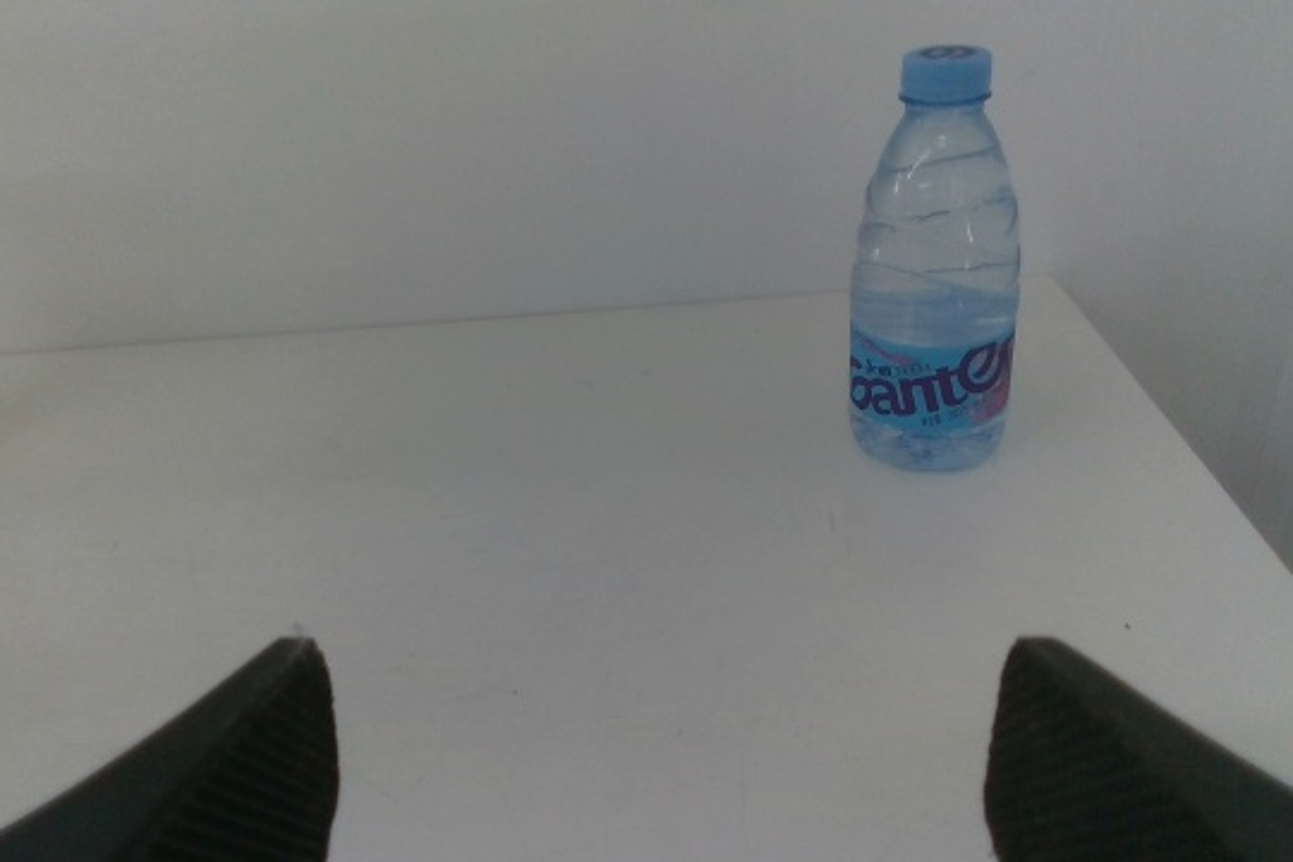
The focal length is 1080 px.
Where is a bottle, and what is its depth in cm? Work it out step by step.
Position in the image: (937, 240)
Edge pixels: (856, 258), (1018, 258)
Size in pixels = 1018 - 856 = 162 px
Actual size ~ 6.0 cm
Distance from the camera = focal length * actual size / size in pixels = 1080 * 6.0 / 162 = 40.0 cm
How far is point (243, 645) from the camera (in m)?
0.400
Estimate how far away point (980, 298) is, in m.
0.412
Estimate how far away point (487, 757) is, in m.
0.342
